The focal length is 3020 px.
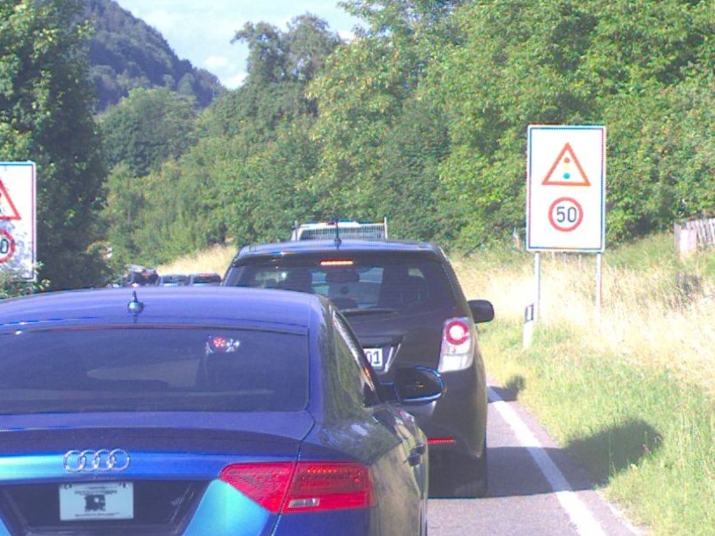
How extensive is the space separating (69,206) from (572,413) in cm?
2513

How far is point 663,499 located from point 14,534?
9.73 meters

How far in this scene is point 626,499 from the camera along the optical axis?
18566 millimetres

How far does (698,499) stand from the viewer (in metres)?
16.9

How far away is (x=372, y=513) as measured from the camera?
870 centimetres

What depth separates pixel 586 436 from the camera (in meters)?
24.5

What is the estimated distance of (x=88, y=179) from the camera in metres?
57.8

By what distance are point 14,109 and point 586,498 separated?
128 feet

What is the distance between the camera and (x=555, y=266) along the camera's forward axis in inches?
1738

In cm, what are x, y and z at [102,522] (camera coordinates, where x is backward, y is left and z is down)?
(-858, 72, 72)

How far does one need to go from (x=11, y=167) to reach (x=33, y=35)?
586 cm

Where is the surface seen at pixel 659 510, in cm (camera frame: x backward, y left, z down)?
(-1738, -175, 140)

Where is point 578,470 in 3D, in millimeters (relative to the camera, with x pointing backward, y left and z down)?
(-21071, -1546, 1403)

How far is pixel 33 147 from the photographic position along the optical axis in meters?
55.0

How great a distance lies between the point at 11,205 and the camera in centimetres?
5154

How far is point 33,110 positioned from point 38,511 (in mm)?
48930

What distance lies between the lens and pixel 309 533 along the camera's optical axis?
8573 mm

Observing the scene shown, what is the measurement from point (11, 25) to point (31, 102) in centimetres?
160
